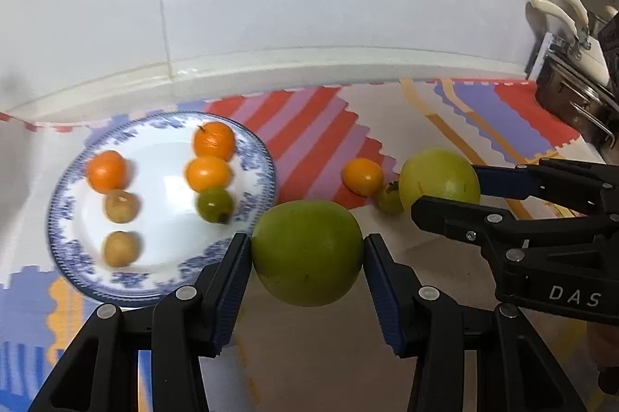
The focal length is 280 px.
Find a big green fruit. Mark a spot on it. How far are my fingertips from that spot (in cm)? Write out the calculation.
Where the fingertips would meet: pixel (306, 241), depth ≈ 13.1 cm
Big green fruit: pixel (306, 244), depth ≈ 9.9 cm
Ahead = object depth − fingertip depth = 9.9 − 13.1 = -3.2 cm
Right of the fingertips ≈ 0.0 cm
Down from the fingertips ≈ -0.7 cm
Distance = √(ahead² + right² + down²) = √((-3.2)² + 0.0² + (-0.7)²) = 3.3 cm
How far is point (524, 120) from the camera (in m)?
0.398
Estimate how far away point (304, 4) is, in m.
0.292
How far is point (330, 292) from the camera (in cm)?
10.1
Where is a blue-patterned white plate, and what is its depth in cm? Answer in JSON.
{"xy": [178, 242], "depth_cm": 18.9}
